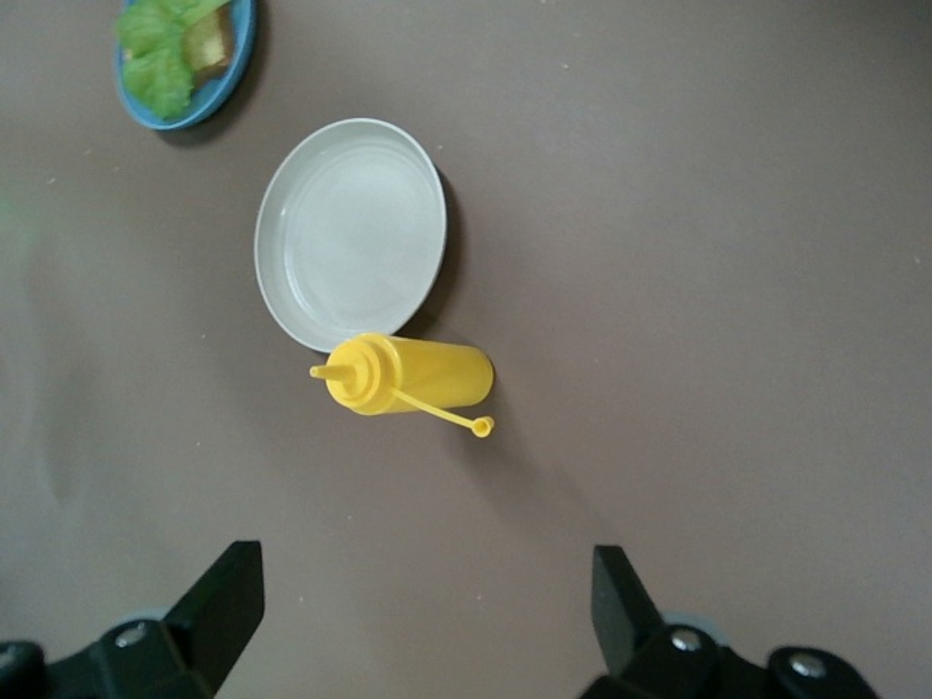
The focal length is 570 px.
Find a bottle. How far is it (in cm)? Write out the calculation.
Pixel: (415, 374)
Edge pixels: (399, 413), (412, 339)
Apparent span = √((412 - 399)² + (413 - 339)²) = 75 px
True span ≈ 4.4 cm
Distance from the camera = focal length × true span / apparent span = 570 × 4.4 / 75 = 33.4 cm
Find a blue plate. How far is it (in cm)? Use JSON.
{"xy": [219, 91], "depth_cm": 54.5}
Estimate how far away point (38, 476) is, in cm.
69.0
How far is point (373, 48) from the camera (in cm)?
49.7
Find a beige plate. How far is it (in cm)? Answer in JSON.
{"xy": [350, 235], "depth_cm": 49.3}
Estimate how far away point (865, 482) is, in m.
0.328
